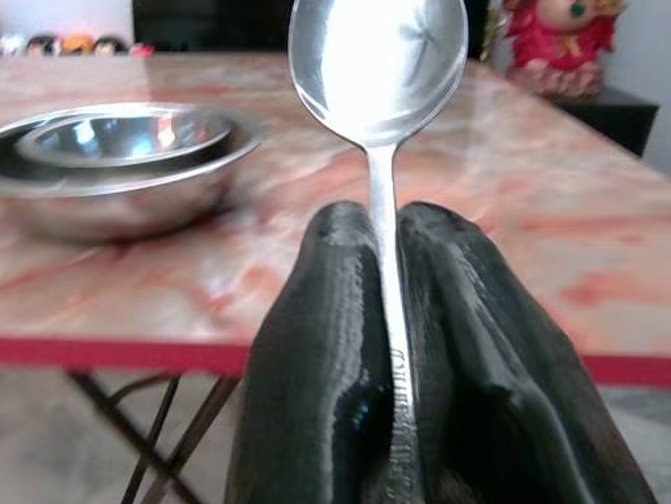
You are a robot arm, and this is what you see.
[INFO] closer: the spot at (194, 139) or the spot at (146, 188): The spot at (146, 188).
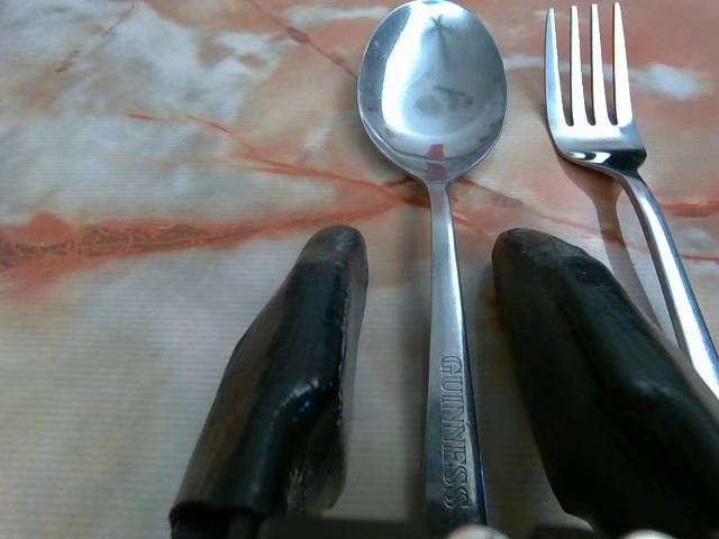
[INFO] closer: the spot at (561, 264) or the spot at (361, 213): The spot at (561, 264).
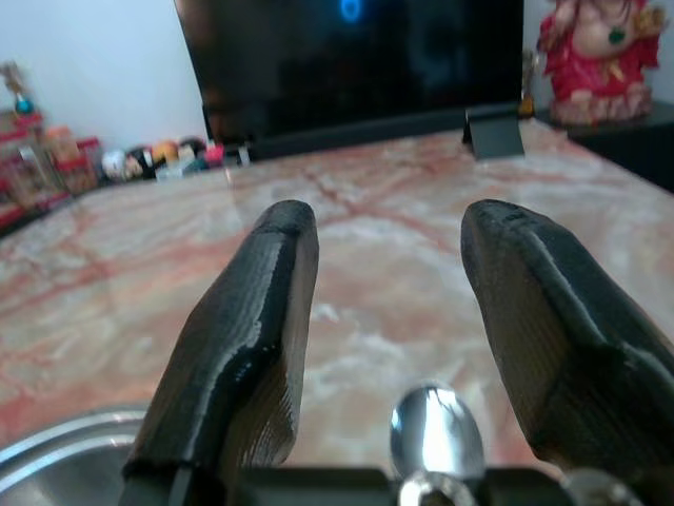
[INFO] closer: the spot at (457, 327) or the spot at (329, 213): The spot at (457, 327).
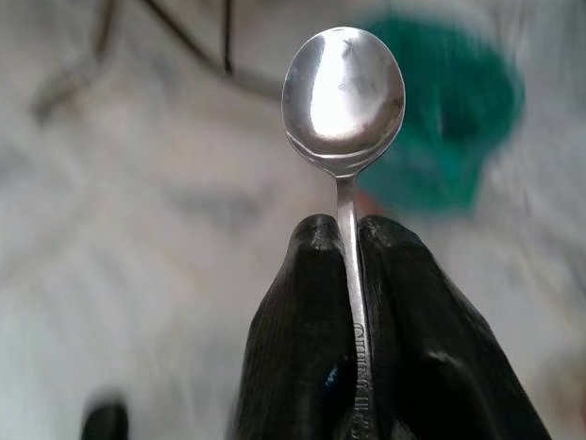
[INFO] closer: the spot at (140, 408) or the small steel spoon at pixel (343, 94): The small steel spoon at pixel (343, 94).
